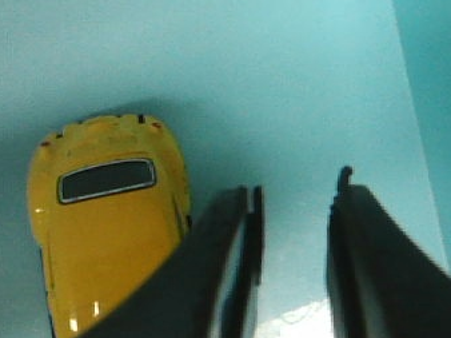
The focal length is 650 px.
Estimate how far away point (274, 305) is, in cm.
22.7
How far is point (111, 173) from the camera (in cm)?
19.0
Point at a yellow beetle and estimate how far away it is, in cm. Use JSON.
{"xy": [108, 193], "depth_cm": 18.6}
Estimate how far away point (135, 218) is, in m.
0.184
